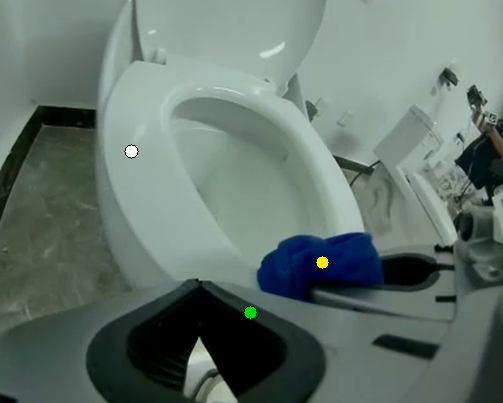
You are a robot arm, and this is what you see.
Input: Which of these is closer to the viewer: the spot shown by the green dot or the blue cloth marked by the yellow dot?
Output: spot shown by the green dot
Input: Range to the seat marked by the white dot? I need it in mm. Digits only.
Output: 154
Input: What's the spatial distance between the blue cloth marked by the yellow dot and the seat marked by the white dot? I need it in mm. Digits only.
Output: 179
